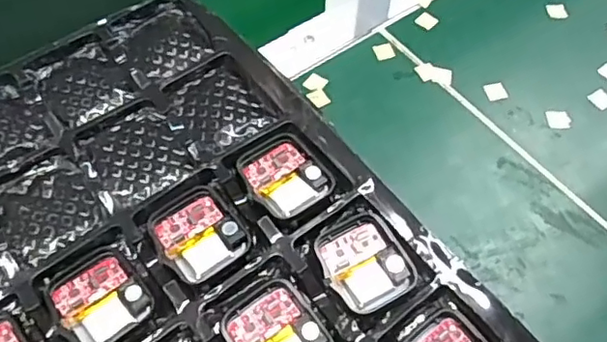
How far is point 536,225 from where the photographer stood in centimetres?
40.5

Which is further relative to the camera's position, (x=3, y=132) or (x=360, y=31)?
(x=360, y=31)

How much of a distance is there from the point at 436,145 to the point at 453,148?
1.3 cm

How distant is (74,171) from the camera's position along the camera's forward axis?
0.288 meters

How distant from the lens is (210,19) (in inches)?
12.93

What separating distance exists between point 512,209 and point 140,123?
10.39 inches

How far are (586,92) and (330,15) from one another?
219mm

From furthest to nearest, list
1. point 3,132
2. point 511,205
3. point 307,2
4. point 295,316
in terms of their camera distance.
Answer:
point 307,2, point 511,205, point 3,132, point 295,316

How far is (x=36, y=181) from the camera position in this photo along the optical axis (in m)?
0.287

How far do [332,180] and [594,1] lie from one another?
382mm

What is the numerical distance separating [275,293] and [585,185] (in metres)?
0.279

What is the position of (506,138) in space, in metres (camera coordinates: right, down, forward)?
(0.156, -0.025, 0.444)

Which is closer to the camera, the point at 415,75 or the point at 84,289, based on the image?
the point at 84,289

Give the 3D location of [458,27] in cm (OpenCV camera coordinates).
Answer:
(13.5, -12.5, 50.5)

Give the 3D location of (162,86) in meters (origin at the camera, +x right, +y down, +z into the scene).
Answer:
(-0.077, -0.046, 0.318)

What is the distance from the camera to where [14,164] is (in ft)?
0.938

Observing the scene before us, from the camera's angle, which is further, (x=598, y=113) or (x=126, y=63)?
(x=598, y=113)

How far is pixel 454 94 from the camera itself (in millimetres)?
465

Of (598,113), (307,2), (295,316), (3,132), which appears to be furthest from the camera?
(307,2)

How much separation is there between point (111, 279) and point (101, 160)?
0.066 m

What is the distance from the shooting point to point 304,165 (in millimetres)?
286

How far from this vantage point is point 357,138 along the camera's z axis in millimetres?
436

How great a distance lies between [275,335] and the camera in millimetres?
247
